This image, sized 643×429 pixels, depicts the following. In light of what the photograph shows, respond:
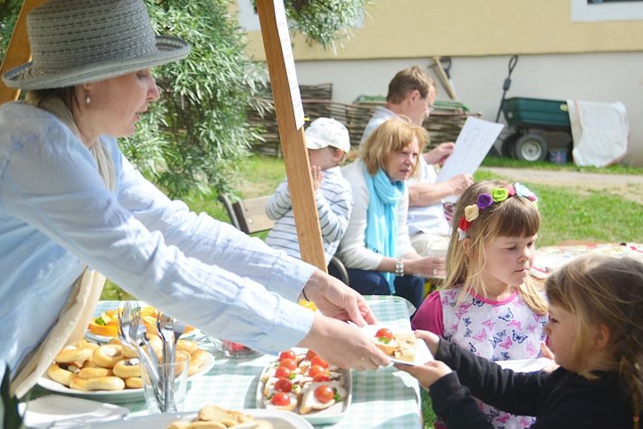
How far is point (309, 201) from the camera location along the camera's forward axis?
2.79 metres

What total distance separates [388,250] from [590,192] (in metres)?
6.71

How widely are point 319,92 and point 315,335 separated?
1235 centimetres

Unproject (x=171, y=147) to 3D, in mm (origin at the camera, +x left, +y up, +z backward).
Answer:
(881, 393, -4954)

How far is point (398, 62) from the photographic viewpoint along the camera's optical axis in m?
14.0

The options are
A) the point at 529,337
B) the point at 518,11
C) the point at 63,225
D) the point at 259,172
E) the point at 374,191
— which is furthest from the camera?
the point at 518,11

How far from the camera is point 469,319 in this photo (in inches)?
110

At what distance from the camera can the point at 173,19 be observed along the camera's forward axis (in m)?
4.32

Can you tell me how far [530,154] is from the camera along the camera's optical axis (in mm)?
13394

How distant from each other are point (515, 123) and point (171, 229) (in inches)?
470

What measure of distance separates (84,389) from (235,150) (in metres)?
3.17

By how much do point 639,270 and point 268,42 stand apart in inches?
51.8

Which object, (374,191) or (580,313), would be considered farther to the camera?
(374,191)

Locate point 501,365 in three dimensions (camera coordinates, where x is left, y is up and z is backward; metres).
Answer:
(-0.51, -0.43, -2.42)

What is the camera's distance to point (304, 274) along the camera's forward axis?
2135mm

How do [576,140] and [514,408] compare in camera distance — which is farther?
[576,140]

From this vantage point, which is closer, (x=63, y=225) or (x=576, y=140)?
(x=63, y=225)

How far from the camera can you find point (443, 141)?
12.8m

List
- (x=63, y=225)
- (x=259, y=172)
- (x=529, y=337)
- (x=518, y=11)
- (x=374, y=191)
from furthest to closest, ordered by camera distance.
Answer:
(x=518, y=11) > (x=259, y=172) > (x=374, y=191) > (x=529, y=337) > (x=63, y=225)

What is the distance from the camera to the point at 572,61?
1389 centimetres

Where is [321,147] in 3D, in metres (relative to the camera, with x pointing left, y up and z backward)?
(0.00, 0.38, -4.81)

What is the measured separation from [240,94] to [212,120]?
24 centimetres

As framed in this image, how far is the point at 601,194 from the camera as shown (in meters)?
10.8
